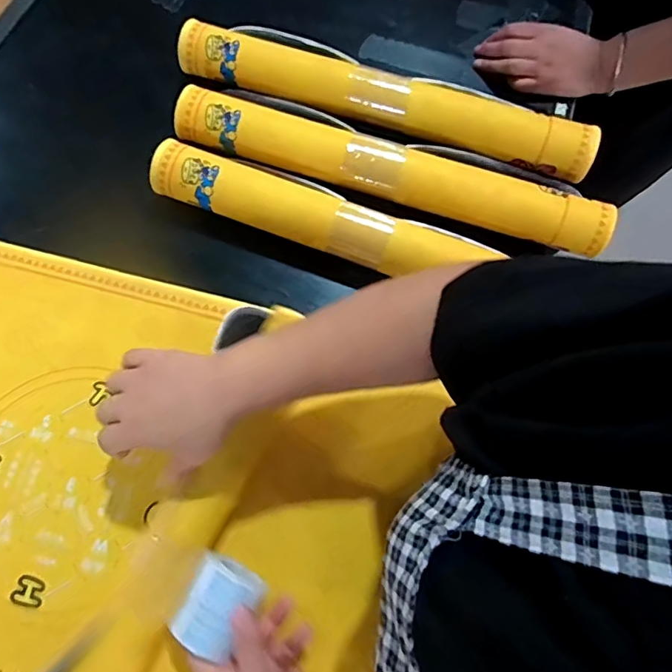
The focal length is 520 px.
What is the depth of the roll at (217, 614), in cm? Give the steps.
Endpoints: (242, 564), (190, 654)
Actual span ≈ 9.2 cm
Span in the image = √((242 − 190)² + (654 − 564)²) = 104 px
Distance = focal length × actual span / span in the image = 520 × 9.2 / 104 = 46.0 cm
